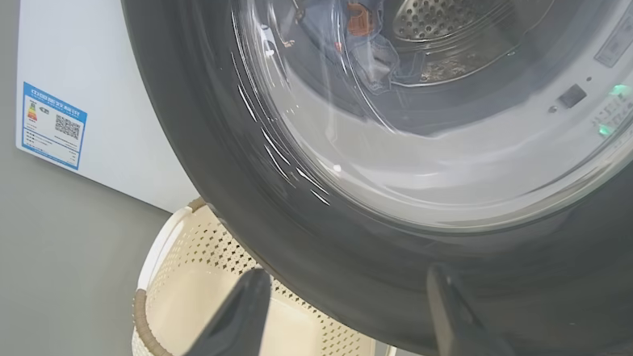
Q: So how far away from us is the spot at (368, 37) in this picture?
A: Approx. 43 cm
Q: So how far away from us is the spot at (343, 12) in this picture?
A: Approx. 43 cm
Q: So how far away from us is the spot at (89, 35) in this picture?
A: Approx. 38 cm
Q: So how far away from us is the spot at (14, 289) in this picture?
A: Approx. 43 cm
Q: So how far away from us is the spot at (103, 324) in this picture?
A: Approx. 45 cm
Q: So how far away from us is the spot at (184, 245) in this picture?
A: Approx. 50 cm
